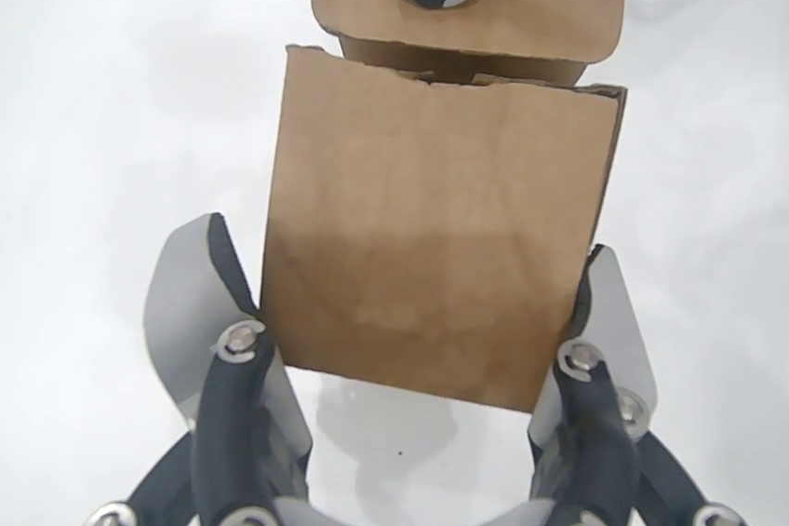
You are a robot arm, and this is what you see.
width across the brown carton near [431, 213]: 77 mm.
